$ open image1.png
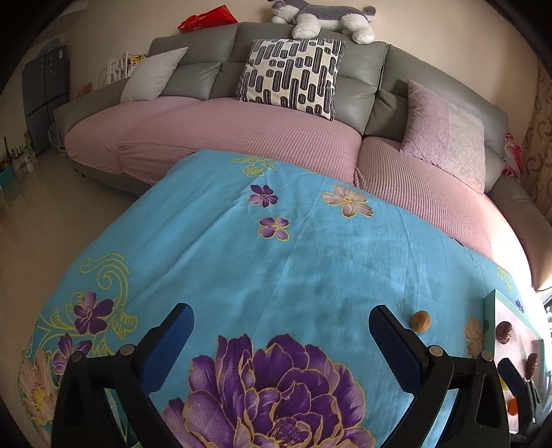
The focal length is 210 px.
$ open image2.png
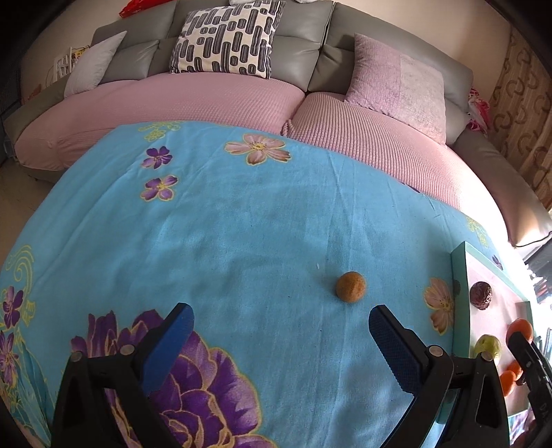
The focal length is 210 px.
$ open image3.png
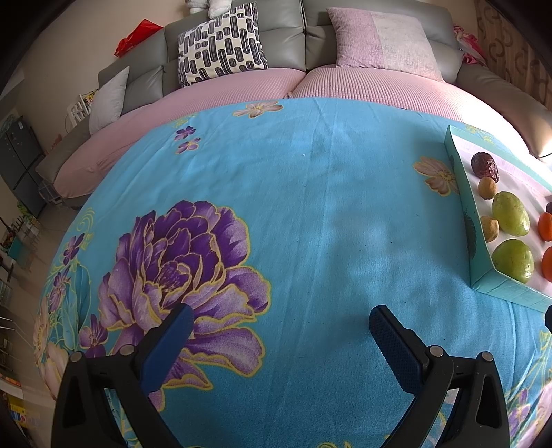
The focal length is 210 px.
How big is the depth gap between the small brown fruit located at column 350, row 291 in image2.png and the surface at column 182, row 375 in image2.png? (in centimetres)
4.8 cm
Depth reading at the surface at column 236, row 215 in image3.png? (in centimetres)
18.0 cm
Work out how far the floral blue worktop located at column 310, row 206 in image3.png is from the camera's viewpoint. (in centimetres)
17.5 cm
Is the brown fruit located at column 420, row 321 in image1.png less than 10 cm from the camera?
No
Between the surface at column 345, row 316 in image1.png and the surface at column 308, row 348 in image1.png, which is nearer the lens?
The surface at column 308, row 348 in image1.png
